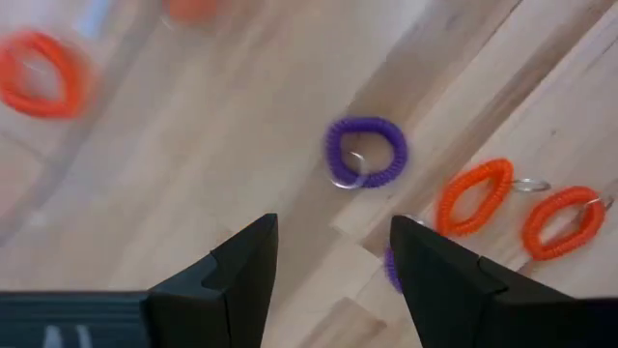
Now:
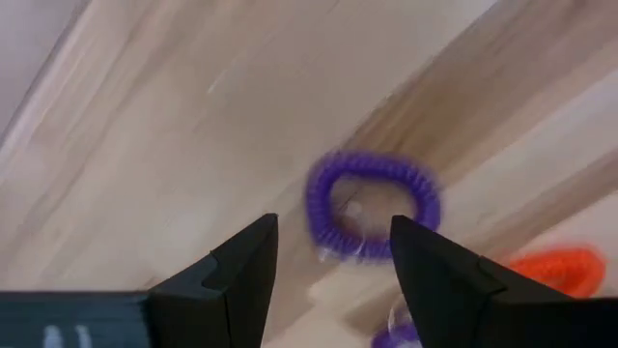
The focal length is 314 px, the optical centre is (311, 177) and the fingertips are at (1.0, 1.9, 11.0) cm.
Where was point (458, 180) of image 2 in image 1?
[415, 126]
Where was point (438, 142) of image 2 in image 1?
[399, 102]
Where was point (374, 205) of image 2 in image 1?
[369, 147]
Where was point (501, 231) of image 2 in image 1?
[448, 156]
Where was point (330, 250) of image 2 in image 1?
[347, 185]
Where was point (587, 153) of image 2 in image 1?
[482, 99]
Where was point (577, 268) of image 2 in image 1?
[499, 171]
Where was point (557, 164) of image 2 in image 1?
[468, 109]
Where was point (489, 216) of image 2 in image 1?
[437, 149]
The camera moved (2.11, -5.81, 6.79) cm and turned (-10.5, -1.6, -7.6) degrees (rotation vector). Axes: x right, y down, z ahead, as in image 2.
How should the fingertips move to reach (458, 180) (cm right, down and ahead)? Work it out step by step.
In image 1: (415, 126)
Lens distortion: small
Corrected for the turn = (415, 126) rotated by (10.5, 1.6, 7.6) degrees = (440, 80)
Disparity in y = 80 - 180 = -100 px
Pixels from centre = 80 - 177 = -97 px
Depth = (focal length · move down - pixels from centre · move ahead) / disparity = (314 · (-5.81) - (-97) · 6.79) / (-100) = (-1824.34 - (-658.63)) / (-100) = -1165.71 / (-100) = 11.7 cm
Right of the camera = (x - centre x) · depth / focal length = (458 - 311) · 11.7 / 314 = 5.5 cm
Down from the camera = (y - centre y) · depth / focal length = (180 - 177) · 11.7 / 314 = 0.1 cm
Offset = (right, down, depth) - fingertips = (5.5, 0.1, 11.7) - (1.0, 1.9, 11.0) = (4.5, -1.8, 0.7) cm
Between the fingers? maybe
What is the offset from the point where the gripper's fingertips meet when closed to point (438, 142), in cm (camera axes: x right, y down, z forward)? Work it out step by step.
In image 1: (399, 102)
Lens distortion: small
Corrected for the turn = (399, 102) rotated by (10.5, 1.6, 7.6) degrees = (428, 51)
Disparity in y = 51 - 142 = -91 px
Pixels from centre = 51 - 177 = -126 px
Depth = (focal length · move down - pixels from centre · move ahead) / disparity = (314 · (-5.81) - (-126) · 6.79) / (-91) = (-1824.34 - (-855.54)) / (-91) = -968.8 / (-91) = 10.6 cm
Right of the camera = (x - centre x) · depth / focal length = (438 - 311) · 10.6 / 314 = 4.3 cm
Down from the camera = (y - centre y) · depth / focal length = (142 - 177) · 10.6 / 314 = -1.2 cm
Offset = (right, down, depth) - fingertips = (4.3, -1.2, 10.6) - (1.0, 1.9, 11.0) = (3.3, -3.1, -0.4) cm
Between the fingers? no
